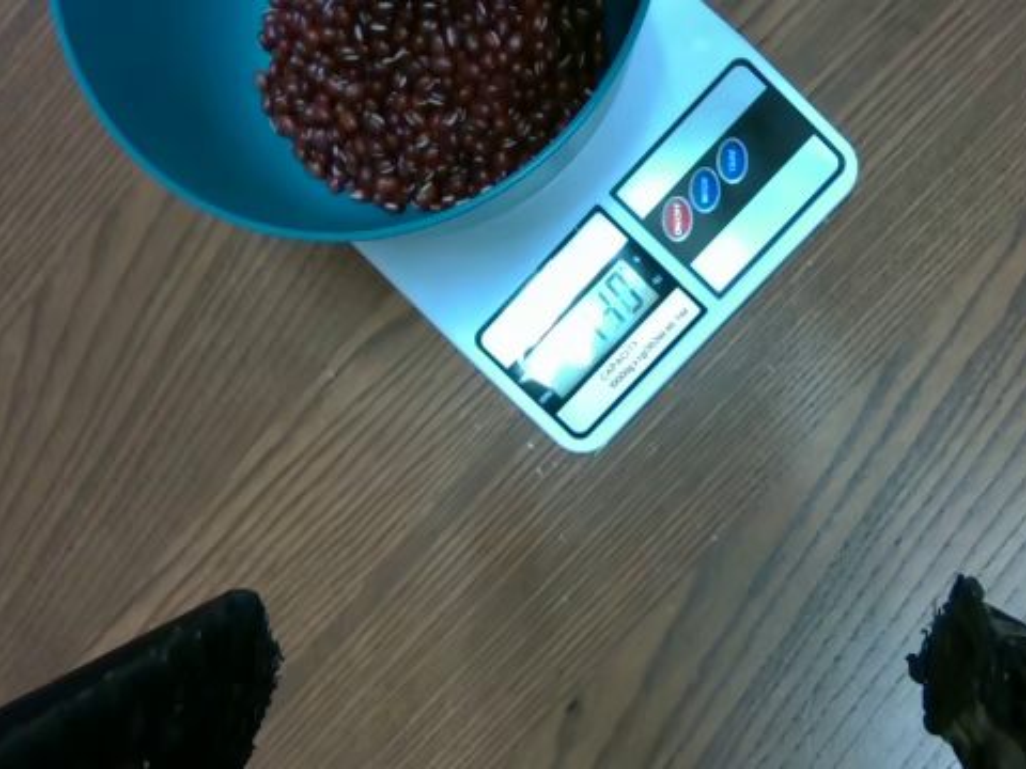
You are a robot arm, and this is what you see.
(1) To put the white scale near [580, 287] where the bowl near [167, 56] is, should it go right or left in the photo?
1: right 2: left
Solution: 2
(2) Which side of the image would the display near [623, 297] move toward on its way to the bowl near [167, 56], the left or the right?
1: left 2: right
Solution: 1
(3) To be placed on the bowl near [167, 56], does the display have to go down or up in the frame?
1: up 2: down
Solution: 1
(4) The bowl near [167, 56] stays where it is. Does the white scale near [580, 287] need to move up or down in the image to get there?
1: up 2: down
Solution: 1
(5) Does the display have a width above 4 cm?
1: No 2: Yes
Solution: 1
